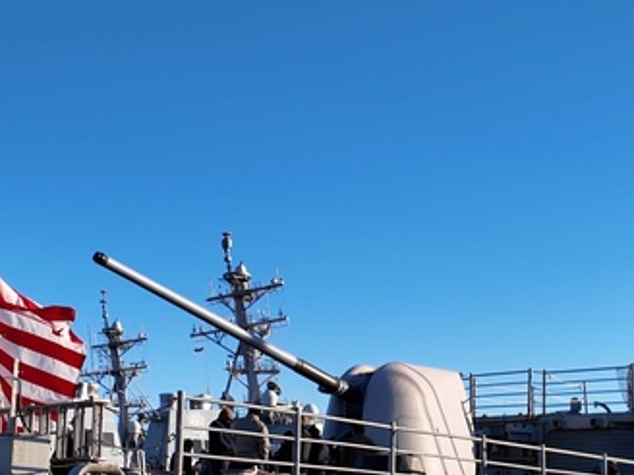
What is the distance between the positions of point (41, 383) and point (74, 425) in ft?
10.5

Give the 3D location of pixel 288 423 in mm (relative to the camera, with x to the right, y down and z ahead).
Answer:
(-295, 1968, 11699)

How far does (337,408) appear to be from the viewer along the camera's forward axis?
11214 mm

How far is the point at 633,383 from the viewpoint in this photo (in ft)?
50.1

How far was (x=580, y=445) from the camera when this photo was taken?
50.3 ft

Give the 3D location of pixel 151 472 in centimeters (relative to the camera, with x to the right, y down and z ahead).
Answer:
(-120, 171, 806)

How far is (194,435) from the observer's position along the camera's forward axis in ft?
29.8

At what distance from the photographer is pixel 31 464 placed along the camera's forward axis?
666cm

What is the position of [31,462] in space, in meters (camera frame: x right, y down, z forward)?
(-1.71, 1.35, 6.66)

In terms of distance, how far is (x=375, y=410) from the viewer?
1067 cm

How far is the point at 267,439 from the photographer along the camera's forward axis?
395 inches

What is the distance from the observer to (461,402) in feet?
36.7

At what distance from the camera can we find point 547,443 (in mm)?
15428
